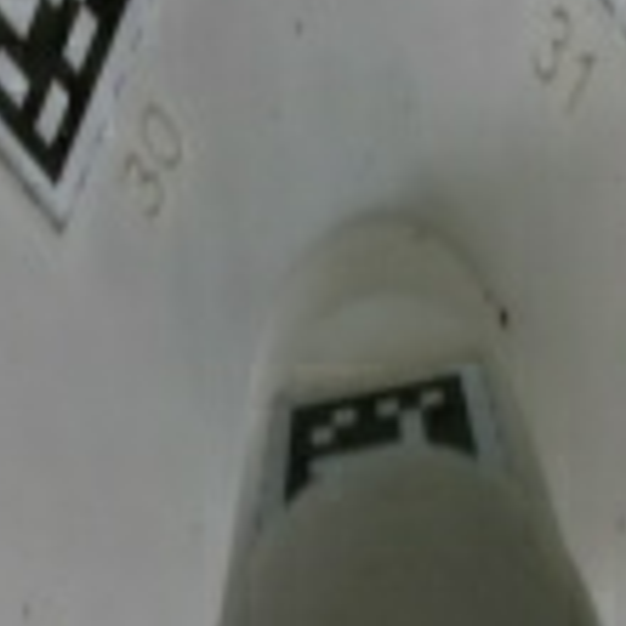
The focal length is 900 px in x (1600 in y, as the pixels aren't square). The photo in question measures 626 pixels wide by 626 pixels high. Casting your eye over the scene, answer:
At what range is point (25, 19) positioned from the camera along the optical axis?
0.130m

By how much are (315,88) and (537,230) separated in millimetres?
35

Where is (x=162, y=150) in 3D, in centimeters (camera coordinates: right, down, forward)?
(-2.2, -1.3, 13.3)

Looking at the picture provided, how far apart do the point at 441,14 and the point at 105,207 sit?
52mm

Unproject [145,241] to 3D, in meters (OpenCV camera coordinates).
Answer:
(-0.025, -0.006, 0.135)

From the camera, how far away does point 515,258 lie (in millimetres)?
133

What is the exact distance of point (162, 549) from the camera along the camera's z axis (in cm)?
14.3

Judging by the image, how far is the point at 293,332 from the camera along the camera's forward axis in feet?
0.414

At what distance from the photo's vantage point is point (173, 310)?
0.448 ft

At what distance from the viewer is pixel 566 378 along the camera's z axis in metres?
0.136

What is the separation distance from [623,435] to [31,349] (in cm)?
9.1

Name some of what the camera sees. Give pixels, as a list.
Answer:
- leg (418, 583)

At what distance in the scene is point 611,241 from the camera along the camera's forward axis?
0.132m

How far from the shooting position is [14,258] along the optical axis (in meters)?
0.136
